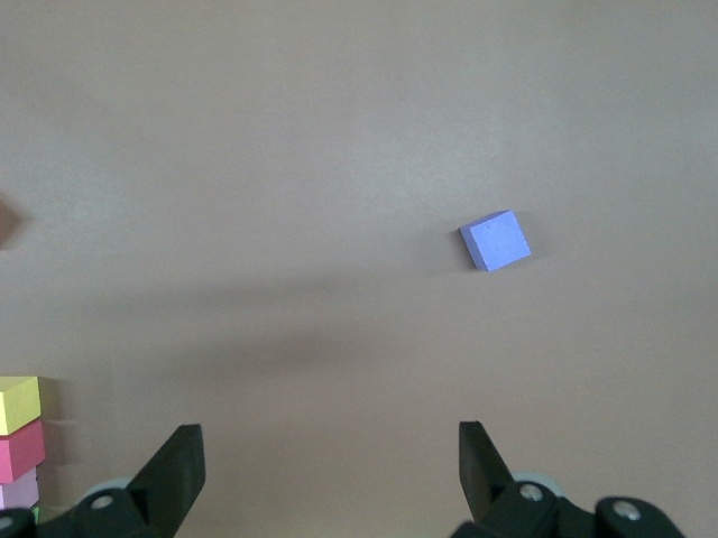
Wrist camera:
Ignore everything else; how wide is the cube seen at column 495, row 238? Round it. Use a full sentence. The real-world width of the cube seen at column 495, row 238 is close to 0.07 m.
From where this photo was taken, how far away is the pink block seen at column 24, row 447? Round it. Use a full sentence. Looking through the camera, the pink block seen at column 24, row 447 is about 0.60 m away.
